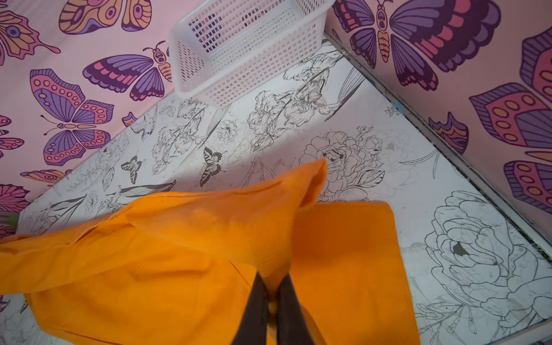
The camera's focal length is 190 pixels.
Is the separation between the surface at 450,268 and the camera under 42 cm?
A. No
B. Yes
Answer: B.
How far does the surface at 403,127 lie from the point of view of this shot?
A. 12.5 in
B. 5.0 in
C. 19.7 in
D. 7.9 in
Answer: A.
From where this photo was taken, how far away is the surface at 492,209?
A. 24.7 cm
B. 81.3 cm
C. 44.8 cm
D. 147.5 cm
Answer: A.
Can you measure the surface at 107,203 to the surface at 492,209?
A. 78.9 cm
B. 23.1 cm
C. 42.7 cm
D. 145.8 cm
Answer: A.
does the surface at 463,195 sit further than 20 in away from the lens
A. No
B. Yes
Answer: A.
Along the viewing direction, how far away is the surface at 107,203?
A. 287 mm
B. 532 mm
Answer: B.
